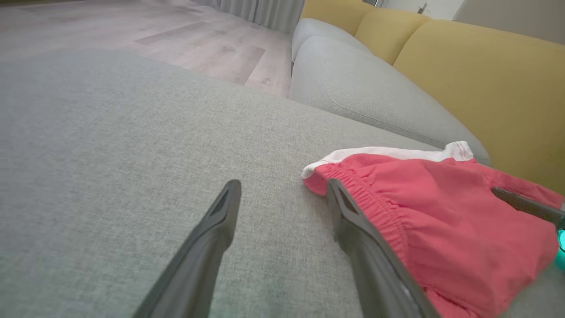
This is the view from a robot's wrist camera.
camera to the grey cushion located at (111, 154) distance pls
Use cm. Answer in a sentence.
The grey cushion located at (111, 154) lies at roughly 15.0 cm from the camera.
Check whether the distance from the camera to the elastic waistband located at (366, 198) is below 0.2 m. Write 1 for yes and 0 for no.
1
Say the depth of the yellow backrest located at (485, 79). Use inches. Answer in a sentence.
The range from the camera to the yellow backrest located at (485, 79) is 29.0 in.
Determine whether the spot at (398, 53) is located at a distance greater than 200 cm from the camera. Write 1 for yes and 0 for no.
0
